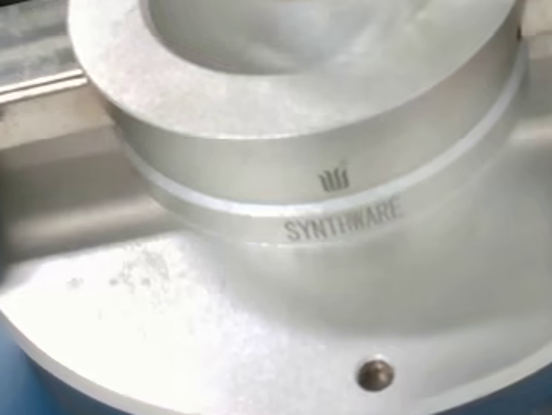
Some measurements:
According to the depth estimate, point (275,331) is 15.5 cm from the camera.
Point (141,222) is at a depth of 17.4 cm.
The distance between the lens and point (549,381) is 14.9 cm.
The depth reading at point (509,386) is 14.2 cm.
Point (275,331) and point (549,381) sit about 4.3 cm from each other.
